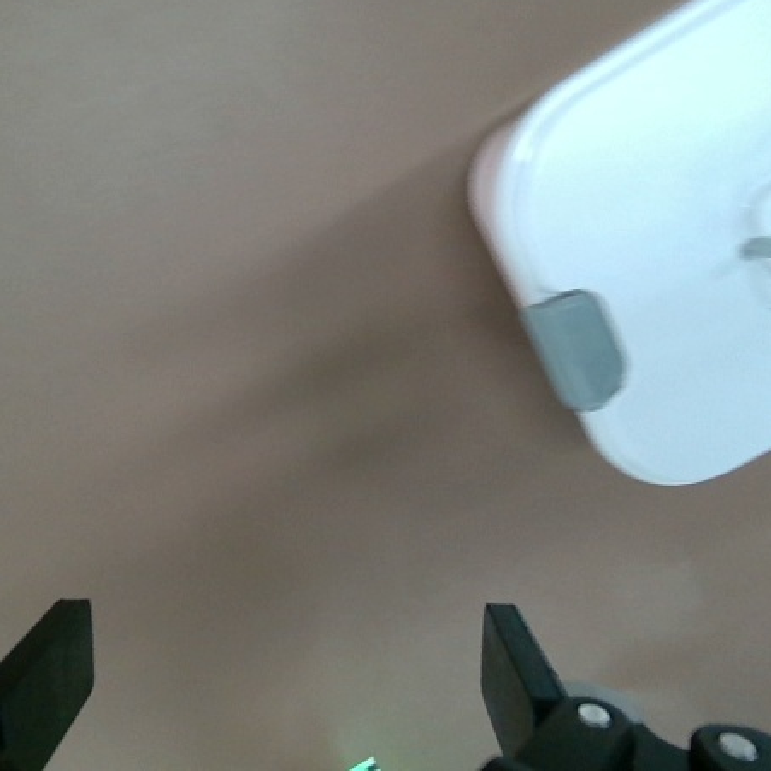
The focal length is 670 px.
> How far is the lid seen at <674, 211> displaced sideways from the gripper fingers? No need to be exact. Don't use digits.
nineteen centimetres right
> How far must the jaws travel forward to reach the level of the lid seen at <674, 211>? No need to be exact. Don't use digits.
eighteen centimetres
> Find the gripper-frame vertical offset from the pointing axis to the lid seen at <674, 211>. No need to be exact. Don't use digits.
thirteen centimetres up
